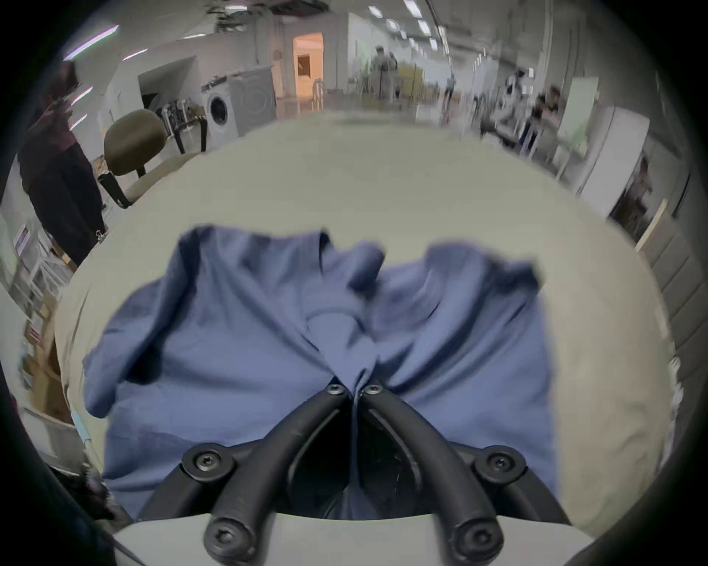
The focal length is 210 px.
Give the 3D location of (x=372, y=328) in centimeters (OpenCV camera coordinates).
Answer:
(1.2, 2.9, 13.4)

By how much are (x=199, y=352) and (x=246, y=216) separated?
0.181 m

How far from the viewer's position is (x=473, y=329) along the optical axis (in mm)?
136

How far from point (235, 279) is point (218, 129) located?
251.3cm

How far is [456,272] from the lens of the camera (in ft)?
0.496

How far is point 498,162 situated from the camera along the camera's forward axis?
0.443 m

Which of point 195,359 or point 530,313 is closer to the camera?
point 195,359

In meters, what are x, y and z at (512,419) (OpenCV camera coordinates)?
(0.110, 0.095, 0.098)

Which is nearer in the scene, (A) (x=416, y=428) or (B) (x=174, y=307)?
(A) (x=416, y=428)

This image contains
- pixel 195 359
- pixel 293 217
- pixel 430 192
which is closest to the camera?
pixel 195 359

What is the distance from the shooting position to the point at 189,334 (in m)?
0.132

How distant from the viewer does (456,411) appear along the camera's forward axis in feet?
0.360

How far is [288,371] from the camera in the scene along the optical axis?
0.404 feet

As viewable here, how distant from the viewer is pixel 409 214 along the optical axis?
246 millimetres

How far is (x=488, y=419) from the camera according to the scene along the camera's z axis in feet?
0.332

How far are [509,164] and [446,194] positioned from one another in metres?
0.444

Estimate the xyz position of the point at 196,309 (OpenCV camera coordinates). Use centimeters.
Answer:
(-13.2, 2.1, 14.2)

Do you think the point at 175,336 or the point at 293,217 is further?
the point at 293,217

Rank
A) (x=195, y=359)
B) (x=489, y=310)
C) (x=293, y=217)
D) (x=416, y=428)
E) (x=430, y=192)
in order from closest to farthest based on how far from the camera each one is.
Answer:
1. (x=416, y=428)
2. (x=195, y=359)
3. (x=489, y=310)
4. (x=293, y=217)
5. (x=430, y=192)

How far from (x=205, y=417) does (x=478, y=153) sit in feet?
2.446

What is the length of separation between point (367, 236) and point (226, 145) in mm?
589

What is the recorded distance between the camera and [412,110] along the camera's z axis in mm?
3551

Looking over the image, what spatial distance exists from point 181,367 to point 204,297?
2.41 inches
